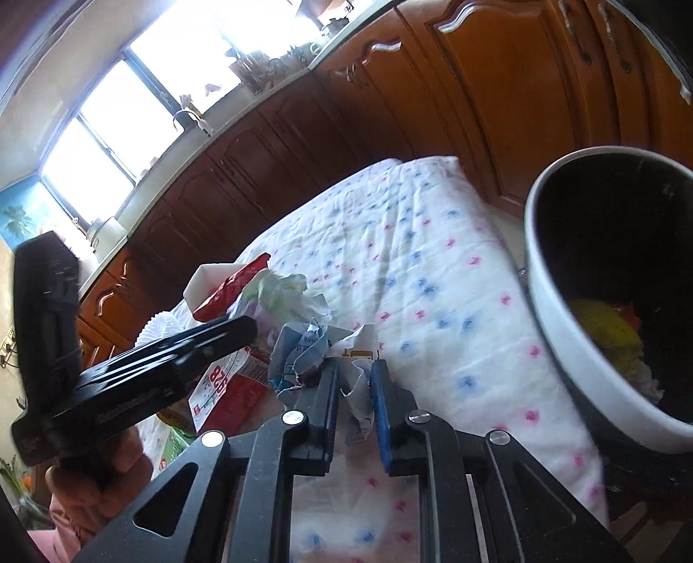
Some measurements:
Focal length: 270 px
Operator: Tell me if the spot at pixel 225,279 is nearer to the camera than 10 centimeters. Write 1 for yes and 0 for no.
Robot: 0
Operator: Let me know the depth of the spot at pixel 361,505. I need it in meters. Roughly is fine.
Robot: 0.10 meters.
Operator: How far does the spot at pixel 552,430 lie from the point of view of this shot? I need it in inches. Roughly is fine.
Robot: 3 inches.
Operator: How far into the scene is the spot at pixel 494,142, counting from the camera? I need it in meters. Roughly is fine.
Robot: 0.52 meters.
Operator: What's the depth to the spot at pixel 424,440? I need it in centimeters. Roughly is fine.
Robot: 7 centimeters.
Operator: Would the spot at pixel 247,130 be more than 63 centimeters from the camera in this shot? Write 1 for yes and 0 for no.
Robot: 1
